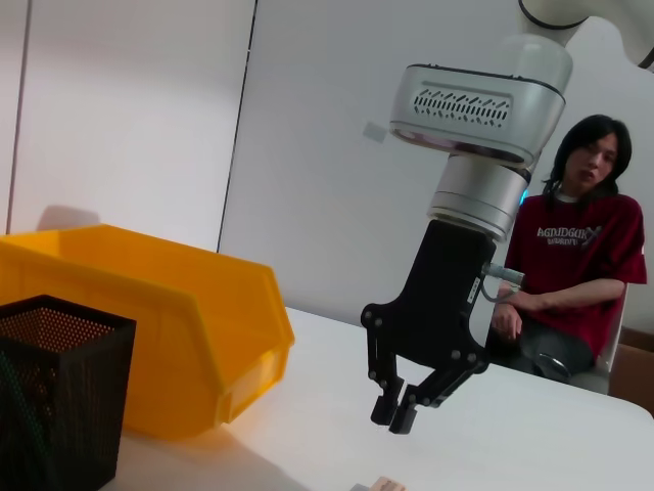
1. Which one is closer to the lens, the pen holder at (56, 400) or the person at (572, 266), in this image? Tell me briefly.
Going with the pen holder.
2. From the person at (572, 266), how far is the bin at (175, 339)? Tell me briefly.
About 2.044 metres apart.
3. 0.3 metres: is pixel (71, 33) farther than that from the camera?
yep
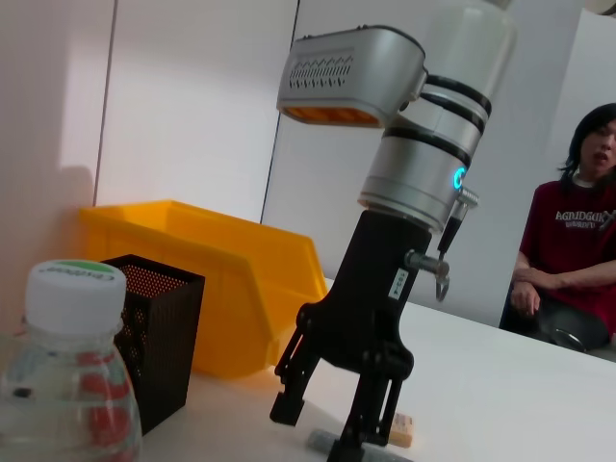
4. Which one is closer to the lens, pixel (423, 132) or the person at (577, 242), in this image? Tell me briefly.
Going with pixel (423, 132).
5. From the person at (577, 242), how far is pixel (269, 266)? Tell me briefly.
About 1.925 metres apart.
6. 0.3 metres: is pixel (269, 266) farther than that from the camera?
yep
